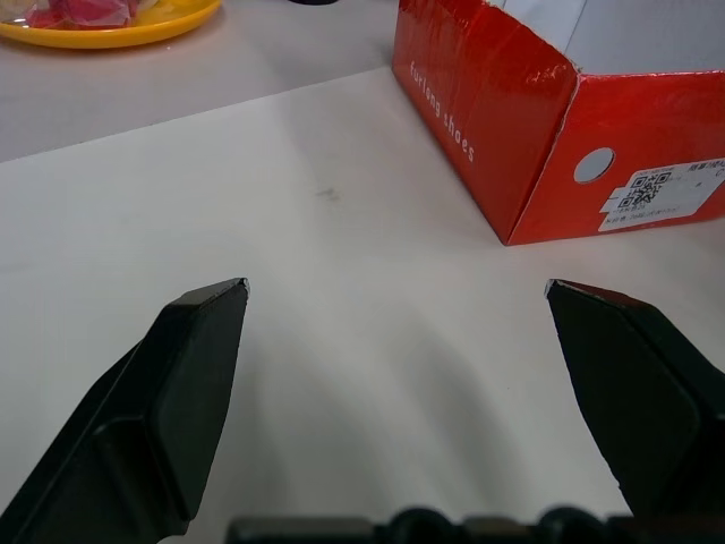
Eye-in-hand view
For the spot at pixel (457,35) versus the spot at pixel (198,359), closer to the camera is the spot at pixel (198,359).
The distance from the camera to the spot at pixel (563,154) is 0.17 m.
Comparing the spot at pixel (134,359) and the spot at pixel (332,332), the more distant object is the spot at pixel (332,332).
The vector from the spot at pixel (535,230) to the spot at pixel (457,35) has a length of 0.10 m.
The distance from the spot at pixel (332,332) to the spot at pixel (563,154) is 0.11 m.
